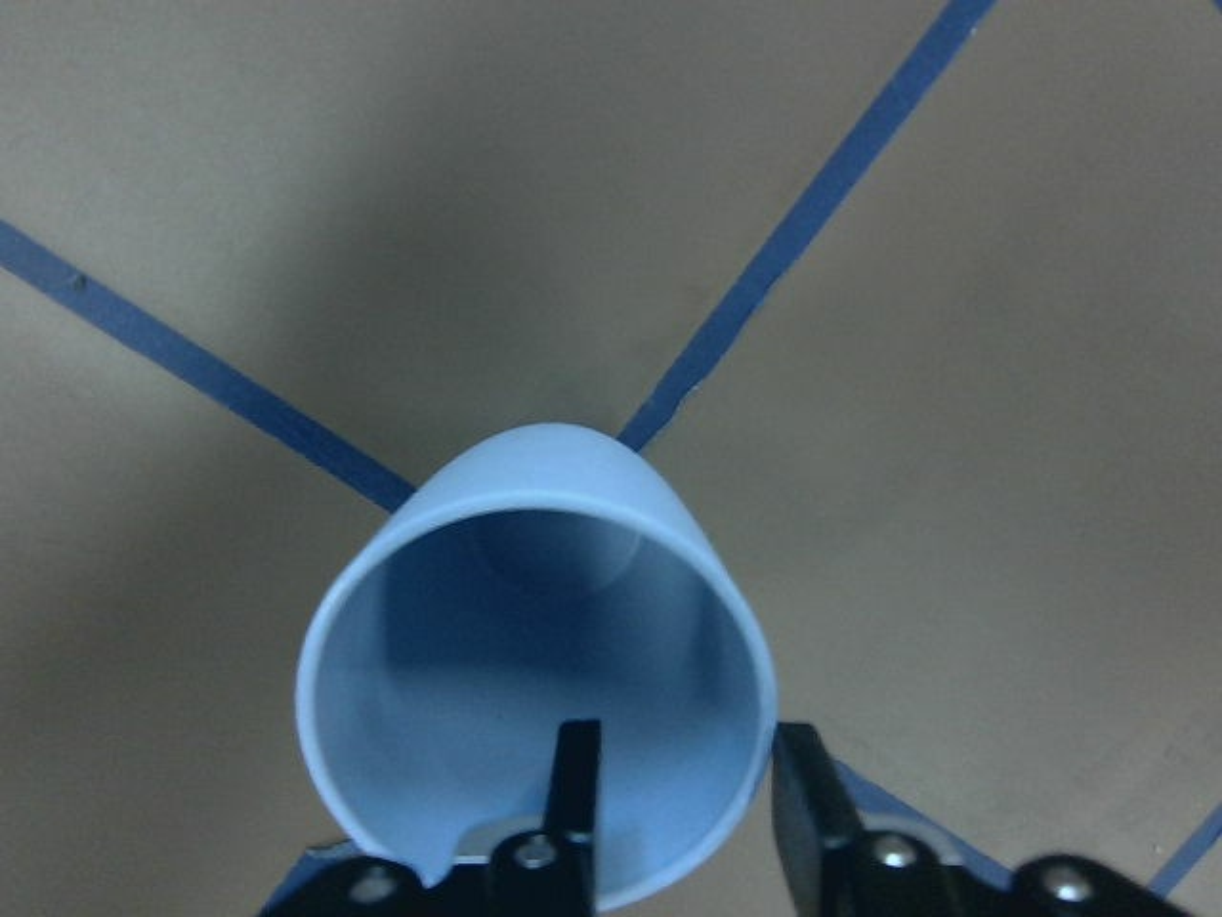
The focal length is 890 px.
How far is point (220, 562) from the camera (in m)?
0.242
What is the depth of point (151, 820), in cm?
25.9
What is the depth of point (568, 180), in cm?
22.7
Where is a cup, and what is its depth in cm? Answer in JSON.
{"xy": [545, 587], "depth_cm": 25.0}
